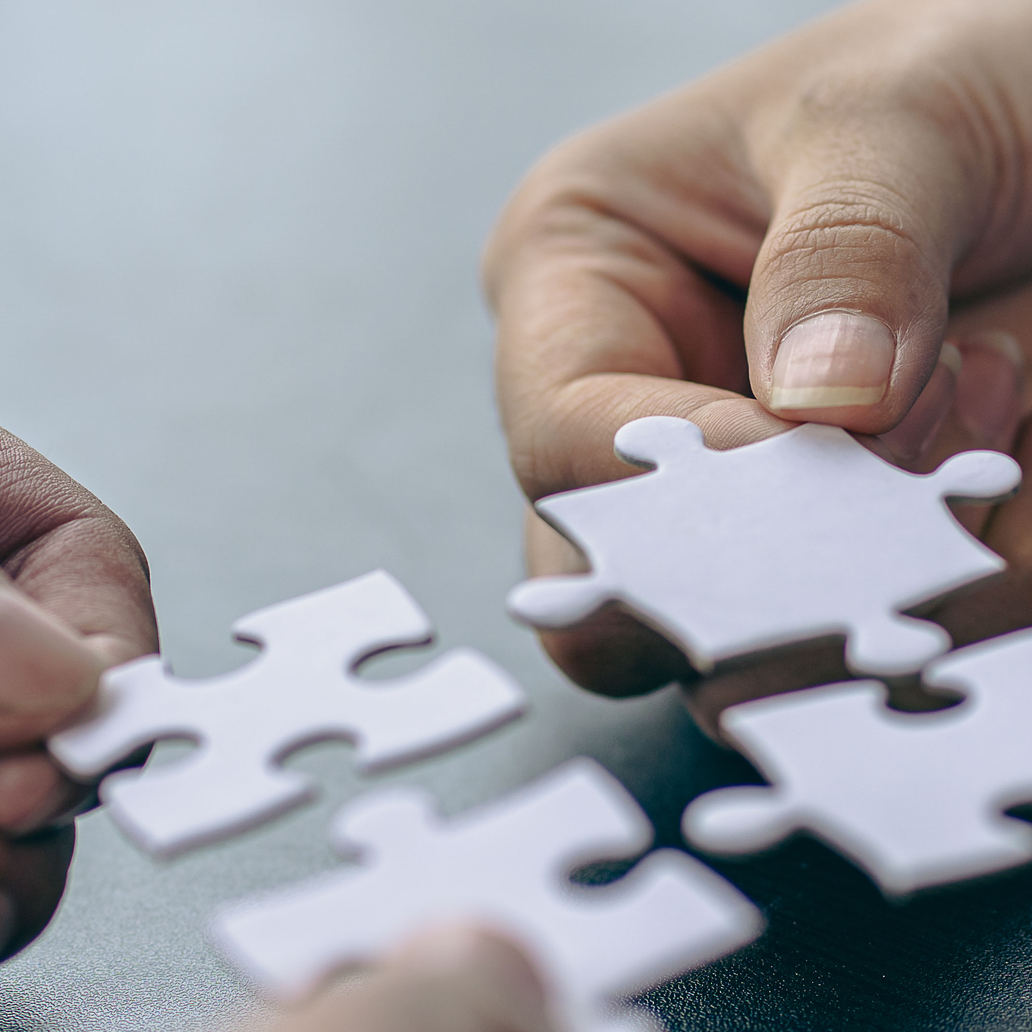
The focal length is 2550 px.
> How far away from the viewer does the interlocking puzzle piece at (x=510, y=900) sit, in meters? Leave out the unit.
0.279
